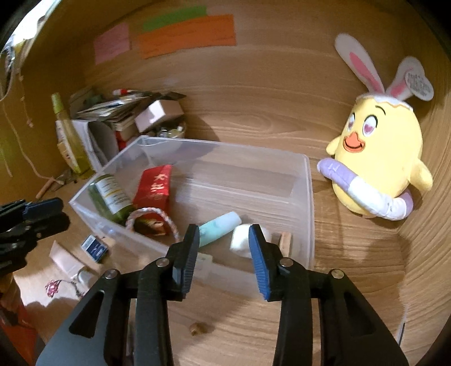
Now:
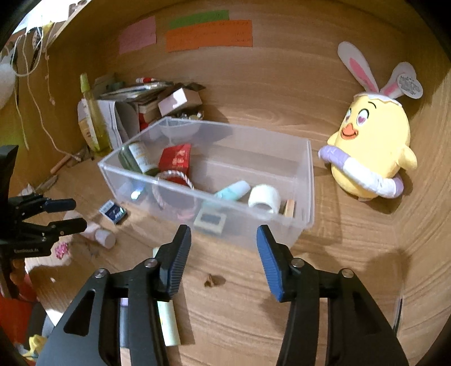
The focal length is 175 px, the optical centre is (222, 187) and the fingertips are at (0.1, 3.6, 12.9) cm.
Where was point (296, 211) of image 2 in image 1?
[293, 246]
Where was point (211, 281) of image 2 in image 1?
[199, 330]
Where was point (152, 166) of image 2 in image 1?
[123, 205]
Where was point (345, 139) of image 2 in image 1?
[349, 151]
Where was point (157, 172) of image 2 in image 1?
[129, 211]
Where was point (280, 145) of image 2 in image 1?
[273, 161]
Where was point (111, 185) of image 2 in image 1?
[88, 221]
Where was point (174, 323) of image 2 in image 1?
out of view
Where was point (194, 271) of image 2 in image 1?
[181, 318]
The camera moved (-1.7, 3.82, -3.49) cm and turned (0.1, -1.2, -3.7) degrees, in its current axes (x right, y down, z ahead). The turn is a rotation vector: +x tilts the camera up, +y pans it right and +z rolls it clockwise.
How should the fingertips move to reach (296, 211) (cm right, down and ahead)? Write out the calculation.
In image 1: (293, 246)
Lens distortion: too large to triangulate
Estimated depth ≈ 19.3 cm
Right of the camera ≈ 8.8 cm
Down from the camera ≈ 2.9 cm
From the fingertips = (right, down, depth) - fingertips = (8.8, 2.9, 19.3) - (0.1, 3.6, 12.9) = (8.7, -0.7, 6.4) cm
Is that point where the fingertips would close? no
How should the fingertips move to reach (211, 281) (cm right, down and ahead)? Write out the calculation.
In image 1: (199, 330)
Lens distortion: too large to triangulate
Estimated depth ≈ 15.9 cm
Right of the camera ≈ -1.1 cm
Down from the camera ≈ 9.6 cm
From the fingertips = (right, down, depth) - fingertips = (-1.1, 9.6, 15.9) - (0.1, 3.6, 12.9) = (-1.2, 6.0, 3.0) cm
Is that point where the fingertips would close? no
